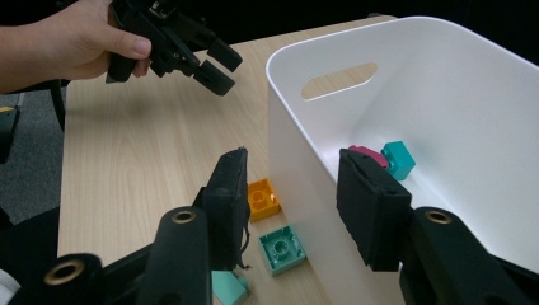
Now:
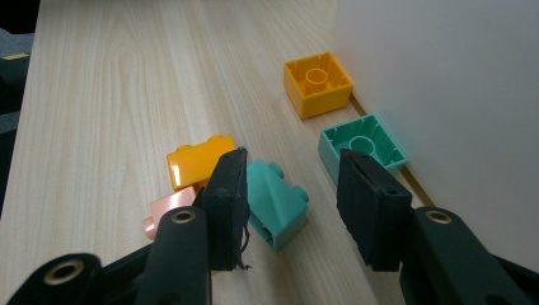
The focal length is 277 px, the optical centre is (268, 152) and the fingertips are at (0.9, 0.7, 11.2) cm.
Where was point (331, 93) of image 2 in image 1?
[266, 209]
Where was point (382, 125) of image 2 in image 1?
[293, 232]
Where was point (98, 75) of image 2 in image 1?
[112, 188]
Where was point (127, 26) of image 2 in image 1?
[131, 145]
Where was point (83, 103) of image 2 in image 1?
[103, 211]
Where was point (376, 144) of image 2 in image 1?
[290, 245]
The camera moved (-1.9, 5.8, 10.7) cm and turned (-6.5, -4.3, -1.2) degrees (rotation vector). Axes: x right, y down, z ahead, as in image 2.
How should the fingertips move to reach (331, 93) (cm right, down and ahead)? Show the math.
Same point in image 1: (266, 209)
Lens distortion: small
Without the rotation = (266, 209) rotated by (6.5, 4.3, 1.2) degrees = (286, 177)
Disparity in y = 177 - 93 = 84 px
Pixels from centre = 177 - 152 = 25 px
Depth = (focal length × move down - pixels from centre × move ahead) / disparity = (277 × 5.8 - 25 × 10.7) / 84 = (1606.6 - 267.5) / 84 = 1339.1 / 84 = 15.9 cm
Right of the camera = (x - centre x) × depth / focal length = (331 - 268) × 15.9 / 277 = 3.6 cm
Down from the camera = (y - centre y) × depth / focal length = (93 - 152) × 15.9 / 277 = -3.4 cm
Offset = (right, down, depth) - fingertips = (3.6, -3.4, 15.9) - (0.9, 0.7, 11.2) = (2.7, -4.1, 4.7) cm
Between the fingers? no
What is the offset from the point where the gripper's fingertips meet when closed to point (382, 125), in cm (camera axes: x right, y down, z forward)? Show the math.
Same point in image 1: (293, 232)
Lens distortion: small
Without the rotation = (293, 232) rotated by (6.5, 4.3, 1.2) degrees = (312, 200)
Disparity in y = 200 - 125 = 75 px
Pixels from centre = 200 - 152 = 48 px
Depth = (focal length × move down - pixels from centre × move ahead) / disparity = (277 × 5.8 - 48 × 10.7) / 75 = (1606.6 - 513.6) / 75 = 1093 / 75 = 14.6 cm
Right of the camera = (x - centre x) × depth / focal length = (382 - 268) × 14.6 / 277 = 6.0 cm
Down from the camera = (y - centre y) × depth / focal length = (125 - 152) × 14.6 / 277 = -1.4 cm
Offset = (right, down, depth) - fingertips = (6.0, -1.4, 14.6) - (0.9, 0.7, 11.2) = (5.1, -2.1, 3.4) cm
Between the fingers? no
